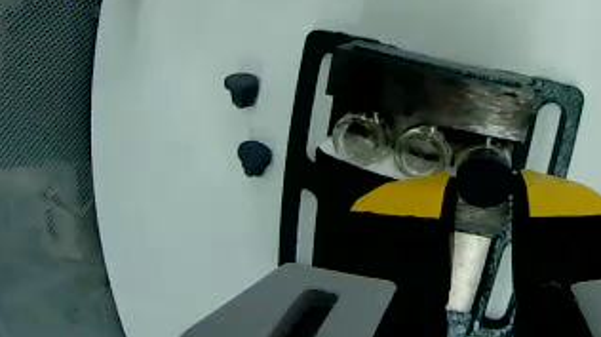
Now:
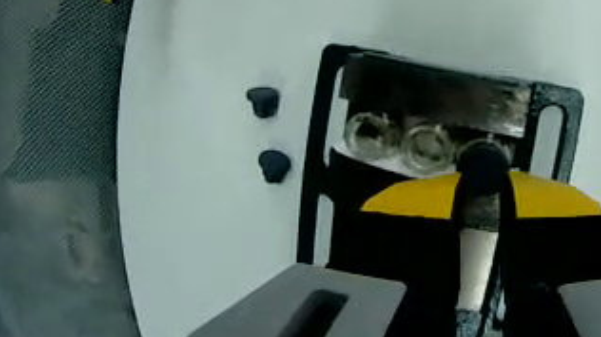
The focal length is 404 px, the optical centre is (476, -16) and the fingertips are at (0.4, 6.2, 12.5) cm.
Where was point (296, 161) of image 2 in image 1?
[277, 153]
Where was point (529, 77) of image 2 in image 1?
[527, 72]
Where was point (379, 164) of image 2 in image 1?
[371, 168]
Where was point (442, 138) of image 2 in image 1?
[437, 140]
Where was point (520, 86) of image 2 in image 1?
[522, 86]
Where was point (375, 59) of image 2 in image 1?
[366, 53]
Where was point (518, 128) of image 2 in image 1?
[518, 131]
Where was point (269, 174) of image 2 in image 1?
[248, 166]
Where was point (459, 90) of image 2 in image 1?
[457, 90]
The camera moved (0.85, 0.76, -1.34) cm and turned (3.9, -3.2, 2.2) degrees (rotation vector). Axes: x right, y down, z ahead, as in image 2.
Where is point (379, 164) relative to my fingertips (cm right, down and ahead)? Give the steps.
Match in image 1: (371, 168)
Lens distortion: large, but it has little effect on this depth
Corrected for the turn = (371, 168) rotated by (-3.9, 3.2, -2.2) degrees = (399, 203)
Disparity in y = 203 - 164 = 39 px
Pixels from centre = 203 - (-16) = 219 px
Depth = (focal length * move down - pixels from centre * move ahead) / disparity = (404 * 0.76 - 219 * (-1.34)) / 39 = (307.04 - (-293.46)) / 39 = 600.5 / 39 = 15.4 cm
Right of the camera: about -4.1 cm
Down from the camera: about 7.5 cm
Offset = (right, down, depth) - fingertips = (-4.1, 7.5, 15.4) - (0.4, 6.2, 12.5) = (-4.5, 1.3, 2.9) cm
Would the fingertips close on that exact spot? no
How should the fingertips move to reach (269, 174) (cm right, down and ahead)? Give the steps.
Match in image 1: (248, 166)
Lens distortion: too large to triangulate
Depth: about 17.9 cm
Right of the camera: about -11.1 cm
Down from the camera: about 10.1 cm
Offset = (right, down, depth) - fingertips = (-11.1, 10.1, 17.9) - (0.4, 6.2, 12.5) = (-11.5, 3.9, 5.4) cm
Would the fingertips close on that exact spot? no
